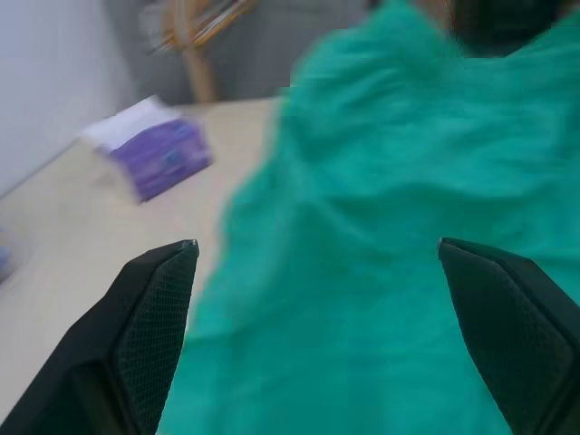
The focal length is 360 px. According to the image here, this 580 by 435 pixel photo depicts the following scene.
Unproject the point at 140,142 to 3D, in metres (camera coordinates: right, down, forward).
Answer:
(-0.185, -0.095, 0.439)

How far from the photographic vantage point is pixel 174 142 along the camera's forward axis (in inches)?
18.15

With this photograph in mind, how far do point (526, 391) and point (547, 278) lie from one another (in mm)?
23

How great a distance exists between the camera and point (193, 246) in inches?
4.06

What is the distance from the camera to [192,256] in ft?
0.334

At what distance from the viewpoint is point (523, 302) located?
6.8 cm

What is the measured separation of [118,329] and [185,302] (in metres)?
0.034

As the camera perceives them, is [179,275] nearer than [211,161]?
Yes

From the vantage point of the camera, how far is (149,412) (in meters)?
0.070

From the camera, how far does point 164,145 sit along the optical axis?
0.454m

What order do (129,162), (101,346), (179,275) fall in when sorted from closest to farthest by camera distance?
(101,346) < (179,275) < (129,162)

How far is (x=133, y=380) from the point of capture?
2.50 inches

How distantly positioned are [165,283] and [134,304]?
13mm

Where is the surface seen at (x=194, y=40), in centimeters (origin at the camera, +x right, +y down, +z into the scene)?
(-15.5, -28.9, 57.0)

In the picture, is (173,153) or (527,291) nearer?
(527,291)

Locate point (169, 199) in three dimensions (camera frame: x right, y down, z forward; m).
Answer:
(-0.150, -0.024, 0.438)

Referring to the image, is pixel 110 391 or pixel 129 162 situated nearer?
pixel 110 391

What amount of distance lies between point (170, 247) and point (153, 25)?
57.5cm

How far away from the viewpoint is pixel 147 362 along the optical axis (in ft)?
0.225

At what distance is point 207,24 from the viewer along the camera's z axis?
60.3 centimetres

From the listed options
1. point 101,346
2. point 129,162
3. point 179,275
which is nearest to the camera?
point 101,346

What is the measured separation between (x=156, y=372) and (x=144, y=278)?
1.9 cm

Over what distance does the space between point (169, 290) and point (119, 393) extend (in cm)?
2.6
